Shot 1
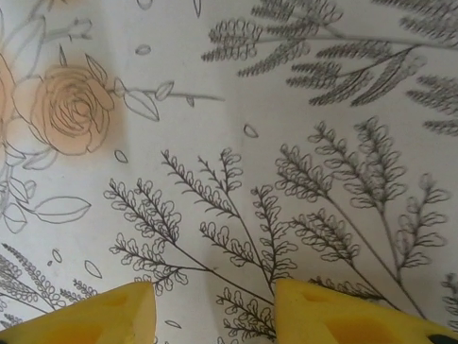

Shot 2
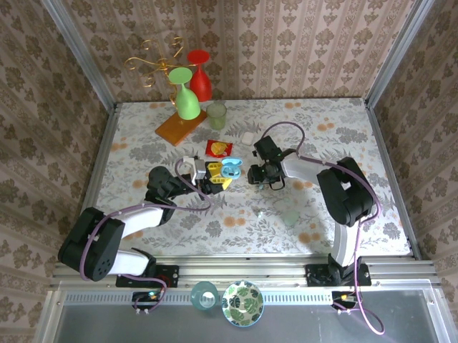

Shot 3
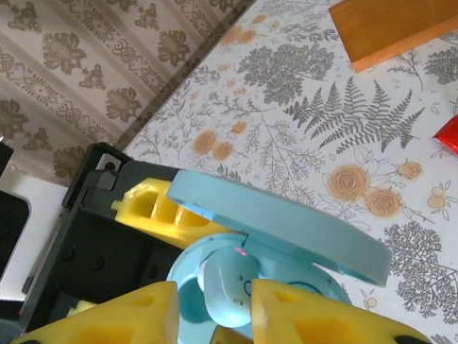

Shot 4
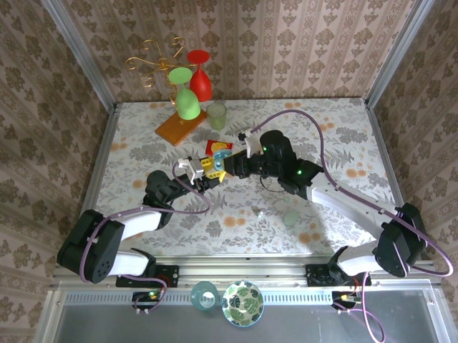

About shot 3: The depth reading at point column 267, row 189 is 42.6 cm.
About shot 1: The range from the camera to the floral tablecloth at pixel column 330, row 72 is 8.7 cm.
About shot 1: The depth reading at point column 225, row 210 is 9.8 cm.
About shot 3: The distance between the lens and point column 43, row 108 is 58.7 cm.
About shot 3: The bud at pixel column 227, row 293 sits 10.1 cm from the camera.
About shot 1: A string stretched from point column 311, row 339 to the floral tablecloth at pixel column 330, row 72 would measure 5.7 cm.
